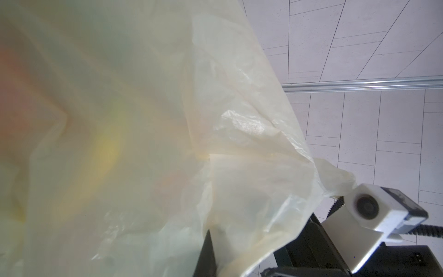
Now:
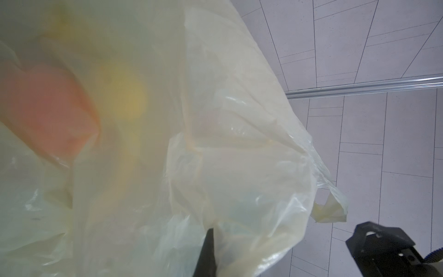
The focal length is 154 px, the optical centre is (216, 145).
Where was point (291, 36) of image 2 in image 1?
[267, 29]
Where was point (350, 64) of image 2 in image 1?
[317, 63]
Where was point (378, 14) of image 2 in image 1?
[343, 17]
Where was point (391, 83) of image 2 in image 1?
[348, 83]
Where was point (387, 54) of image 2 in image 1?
[347, 56]
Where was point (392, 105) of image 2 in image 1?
[348, 103]
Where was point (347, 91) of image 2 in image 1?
[313, 88]
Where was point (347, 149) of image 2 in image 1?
[312, 141]
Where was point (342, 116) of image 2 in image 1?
[308, 111]
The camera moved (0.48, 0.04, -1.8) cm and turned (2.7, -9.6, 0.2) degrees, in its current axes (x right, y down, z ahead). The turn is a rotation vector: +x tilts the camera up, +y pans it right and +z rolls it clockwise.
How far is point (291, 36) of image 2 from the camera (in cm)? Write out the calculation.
In image 1: (267, 29)
Lens distortion: small, but non-square pixels can throw off triangulation
Depth ≈ 51.7 cm
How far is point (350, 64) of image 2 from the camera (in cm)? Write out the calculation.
In image 1: (317, 63)
Lens distortion: small, but non-square pixels can throw off triangulation
Depth ≈ 58.1 cm
